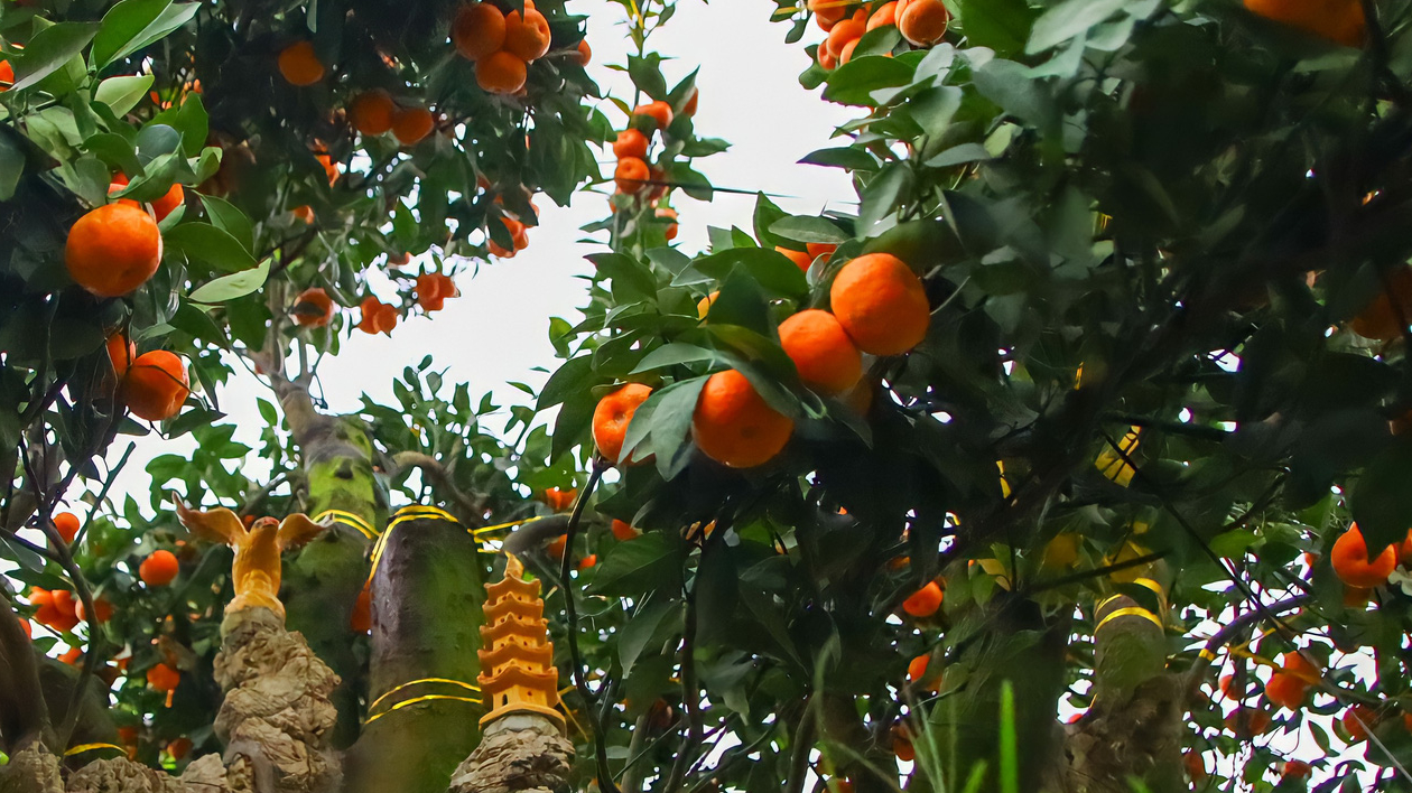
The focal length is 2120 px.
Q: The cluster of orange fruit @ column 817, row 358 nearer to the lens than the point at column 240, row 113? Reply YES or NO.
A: YES
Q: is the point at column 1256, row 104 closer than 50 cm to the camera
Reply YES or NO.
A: NO
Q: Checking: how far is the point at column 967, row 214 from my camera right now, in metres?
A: 1.107 m
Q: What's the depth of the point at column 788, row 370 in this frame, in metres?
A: 1.142 m
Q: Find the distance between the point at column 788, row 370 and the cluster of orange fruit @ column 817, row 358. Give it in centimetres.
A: 1.9 cm
